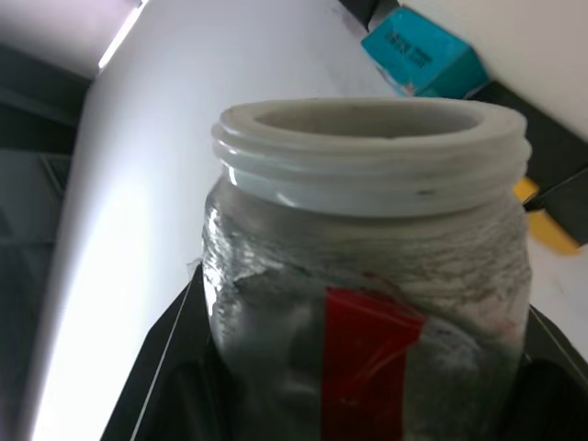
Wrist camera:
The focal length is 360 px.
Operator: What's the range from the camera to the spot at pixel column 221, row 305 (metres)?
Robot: ~0.063m
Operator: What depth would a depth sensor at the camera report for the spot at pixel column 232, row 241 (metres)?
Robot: ~0.063m
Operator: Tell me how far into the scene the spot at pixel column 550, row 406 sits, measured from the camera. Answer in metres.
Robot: ~0.061m
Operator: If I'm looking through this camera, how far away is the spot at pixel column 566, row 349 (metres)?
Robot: ~0.064m
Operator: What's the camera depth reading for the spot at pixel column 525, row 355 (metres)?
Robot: ~0.064m
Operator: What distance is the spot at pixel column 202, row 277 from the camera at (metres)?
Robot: ~0.077m
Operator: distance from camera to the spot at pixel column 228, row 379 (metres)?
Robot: ~0.063m
